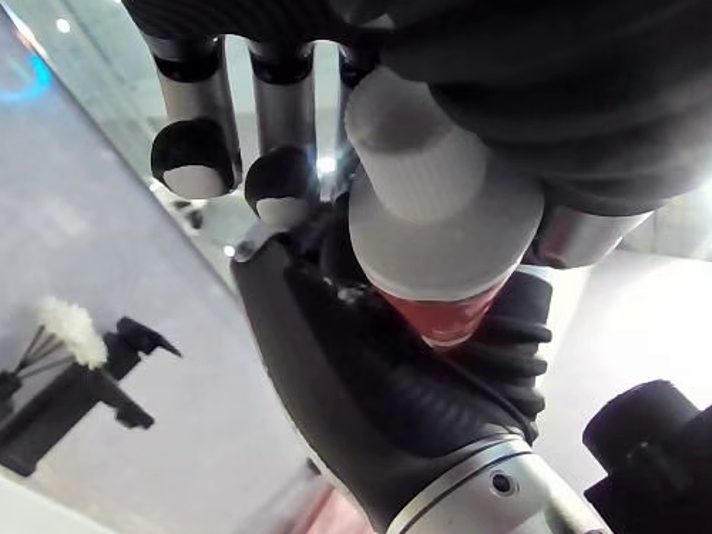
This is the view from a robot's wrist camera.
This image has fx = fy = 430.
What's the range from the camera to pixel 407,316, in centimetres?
13.2cm
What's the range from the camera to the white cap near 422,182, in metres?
0.102m
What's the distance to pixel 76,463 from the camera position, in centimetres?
49.5cm
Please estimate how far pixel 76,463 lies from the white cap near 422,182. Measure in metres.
0.576m
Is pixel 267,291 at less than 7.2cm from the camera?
no
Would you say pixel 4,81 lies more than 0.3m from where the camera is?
yes
